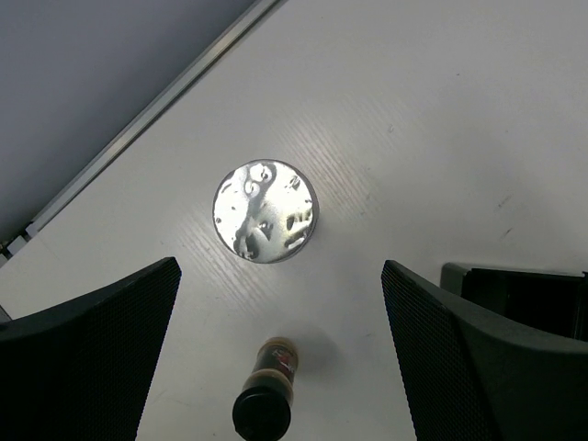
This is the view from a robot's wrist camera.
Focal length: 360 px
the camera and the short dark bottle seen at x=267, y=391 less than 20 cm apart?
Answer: Nope.
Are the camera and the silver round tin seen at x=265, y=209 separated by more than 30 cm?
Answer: Nope.
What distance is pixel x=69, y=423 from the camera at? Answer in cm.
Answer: That's 8.0 cm.
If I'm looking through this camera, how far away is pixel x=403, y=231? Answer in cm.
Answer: The camera is 33.3 cm from pixel x=403, y=231.
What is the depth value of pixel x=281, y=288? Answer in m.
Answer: Roughly 0.344 m from the viewpoint.
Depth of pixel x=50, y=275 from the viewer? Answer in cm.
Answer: Pixel x=50, y=275 sits about 36.5 cm away.
